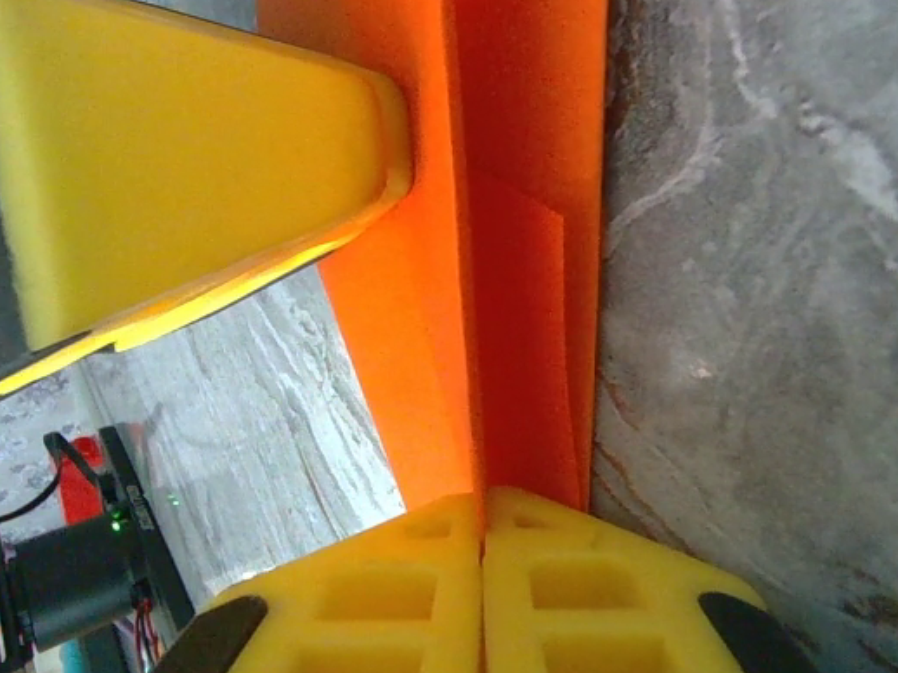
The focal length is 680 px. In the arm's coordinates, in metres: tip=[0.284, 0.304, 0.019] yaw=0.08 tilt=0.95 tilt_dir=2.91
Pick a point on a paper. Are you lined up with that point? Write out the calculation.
Paper: at (520, 111)
Going straight down, the gripper lands at: (519, 508)
Gap right in the picture ≈ 0.008 m
Gap up in the picture ≈ 0.055 m
Picture right, in the arm's axes = (cos(yaw), sin(yaw)) = (cos(0.08), sin(0.08)) = (0.997, 0.080)
Picture up, in the arm's axes = (-sin(yaw), cos(yaw)) = (-0.080, 0.997)
Move = gap right × picture right + gap up × picture up = 0.008 × (0.997, 0.080) + 0.055 × (-0.080, 0.997) = (0.004, 0.055) m
Target = tip + move = (0.284, 0.304) + (0.004, 0.055) = (0.288, 0.359) m
Distance to move = √(0.004² + 0.055²) = 0.055 m
Lined up (within 0.02 m)? 0.055 ≥ 0.02, so no
